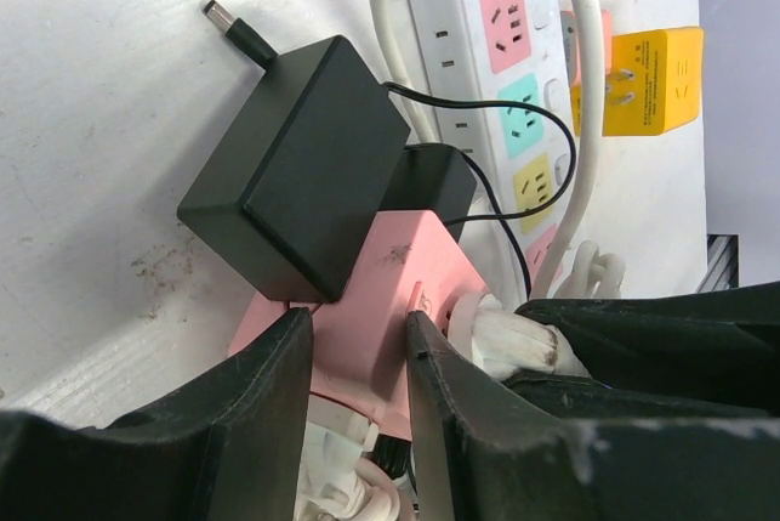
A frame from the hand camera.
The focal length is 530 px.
Prompt: If a laser pointer's dot moved from the yellow cube adapter near (654, 81) to the black rectangular power adapter near (279, 207) on a screen displaying this picture, would it travel right or left?
Response: left

Prompt: Which way in the image should the yellow cube adapter near (654, 81) be dragged so it ends up nearer the black rectangular power adapter near (279, 207), left or right?
Response: left

Prompt: Suppose scene points in front of the lens get negative z values. Which object's z is the minimum of the two, the black rectangular power adapter near (279, 207) or the yellow cube adapter near (654, 81)?
Response: the yellow cube adapter

